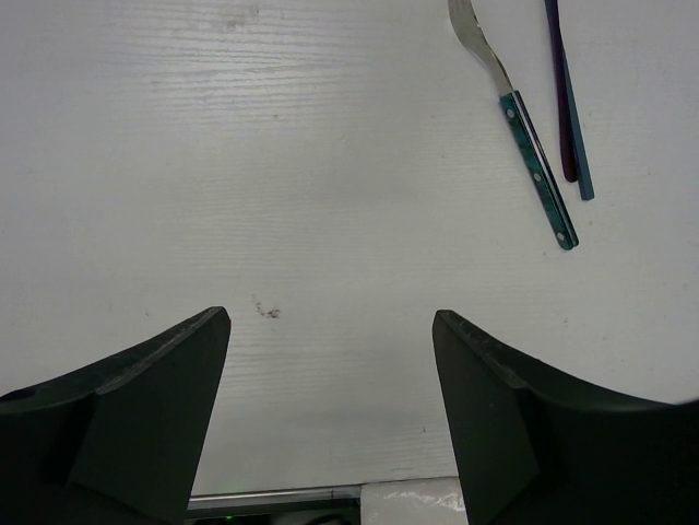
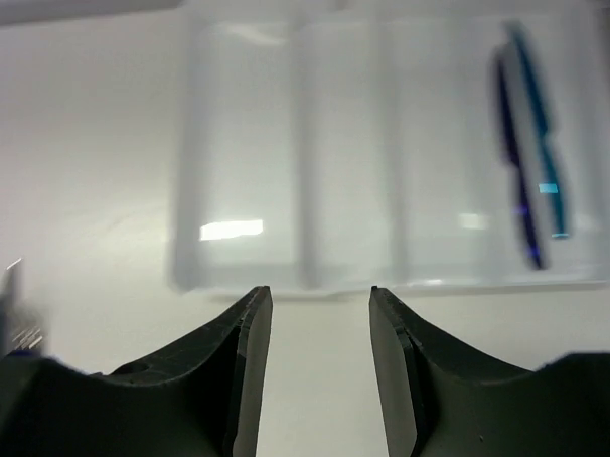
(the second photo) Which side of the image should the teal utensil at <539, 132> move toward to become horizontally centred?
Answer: left
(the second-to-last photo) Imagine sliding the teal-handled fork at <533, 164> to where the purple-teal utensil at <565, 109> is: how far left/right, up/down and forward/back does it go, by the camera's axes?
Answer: 0.020 m right, 0.036 m up and 0.003 m back
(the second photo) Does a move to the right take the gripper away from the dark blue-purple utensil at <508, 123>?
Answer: no
